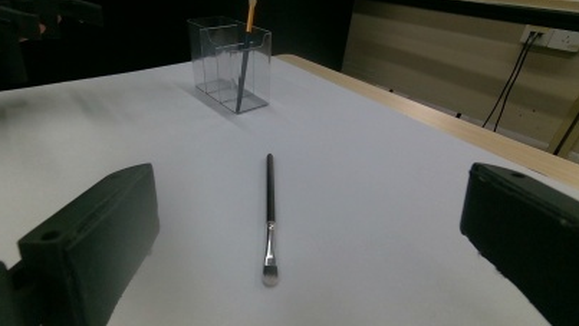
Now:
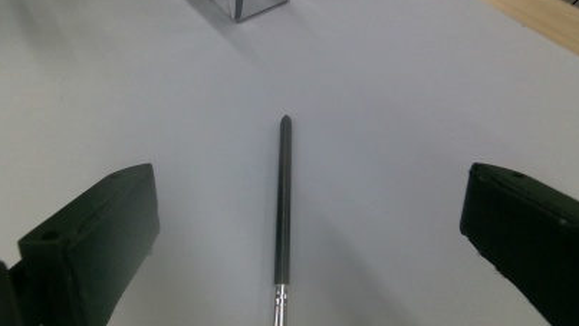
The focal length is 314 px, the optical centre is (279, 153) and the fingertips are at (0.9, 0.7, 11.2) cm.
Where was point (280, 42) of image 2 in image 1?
[264, 123]
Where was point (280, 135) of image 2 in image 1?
[267, 163]
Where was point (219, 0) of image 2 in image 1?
[226, 103]
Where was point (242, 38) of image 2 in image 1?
[240, 121]
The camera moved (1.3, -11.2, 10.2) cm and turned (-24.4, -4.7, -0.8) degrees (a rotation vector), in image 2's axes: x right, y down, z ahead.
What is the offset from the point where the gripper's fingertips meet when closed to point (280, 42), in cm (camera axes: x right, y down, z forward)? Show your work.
In image 1: (264, 123)
Lens distortion: small
Corrected for the turn = (264, 123) rotated by (24.4, 4.7, 0.8) degrees = (291, -27)
Disparity in y = -27 - 42 = -69 px
Pixels from centre = -27 - 153 = -180 px
Depth = (focal length × move down - pixels from centre × move ahead) / disparity = (314 × (-11.2) - (-180) × 10.2) / (-69) = (-3516.8 - (-1836)) / (-69) = -1680.8 / (-69) = 24.4 cm
Right of the camera = (x - centre x) × depth / focal length = (280 - 279) × 24.4 / 314 = 0.1 cm
Down from the camera = (y - centre y) × depth / focal length = (42 - 153) × 24.4 / 314 = -8.6 cm
From the fingertips = (right, down, depth) - fingertips = (0.1, -8.6, 24.4) - (0.9, 0.7, 11.2) = (-0.8, -9.3, 13.2) cm
Between the fingers? no
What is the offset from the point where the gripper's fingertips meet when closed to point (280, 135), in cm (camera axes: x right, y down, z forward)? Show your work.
In image 1: (267, 163)
Lens distortion: small
Corrected for the turn = (267, 163) rotated by (24.4, 4.7, 0.8) degrees = (294, 22)
Disparity in y = 22 - 135 = -113 px
Pixels from centre = 22 - 153 = -131 px
Depth = (focal length × move down - pixels from centre × move ahead) / disparity = (314 × (-11.2) - (-131) × 10.2) / (-113) = (-3516.8 - (-1336.2)) / (-113) = -2180.6 / (-113) = 19.3 cm
Right of the camera = (x - centre x) × depth / focal length = (280 - 279) × 19.3 / 314 = 0.1 cm
Down from the camera = (y - centre y) × depth / focal length = (135 - 153) × 19.3 / 314 = -1.1 cm
From the fingertips = (right, down, depth) - fingertips = (0.1, -1.1, 19.3) - (0.9, 0.7, 11.2) = (-0.8, -1.8, 8.1) cm
Between the fingers? no
